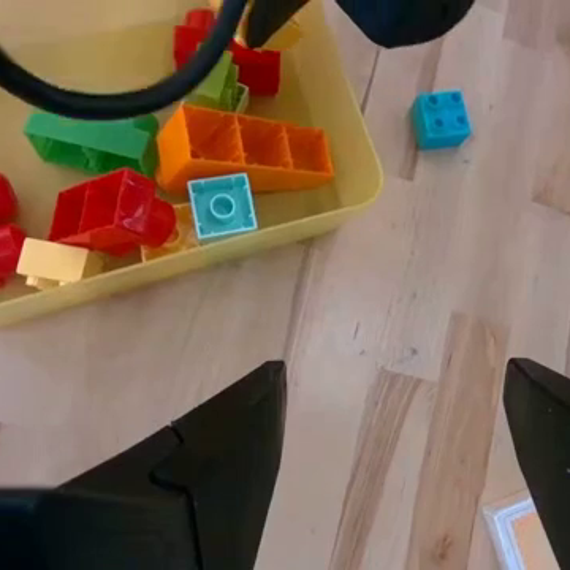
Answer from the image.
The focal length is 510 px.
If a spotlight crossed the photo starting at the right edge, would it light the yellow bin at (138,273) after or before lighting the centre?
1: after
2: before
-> 1
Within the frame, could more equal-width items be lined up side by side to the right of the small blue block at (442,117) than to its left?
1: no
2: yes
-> 1
